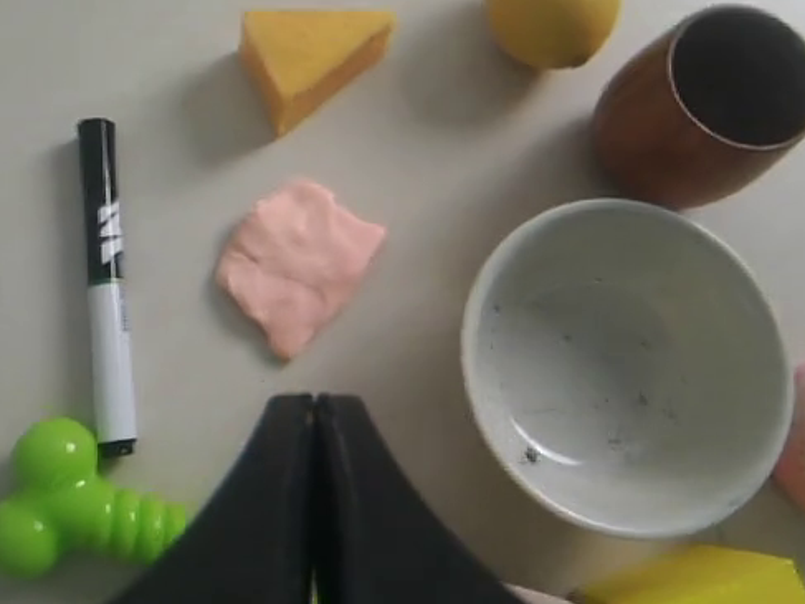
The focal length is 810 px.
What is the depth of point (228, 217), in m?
0.368
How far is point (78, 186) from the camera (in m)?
0.366
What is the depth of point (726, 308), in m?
0.336
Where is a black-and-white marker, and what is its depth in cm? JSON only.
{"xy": [109, 333], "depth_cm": 33.6}
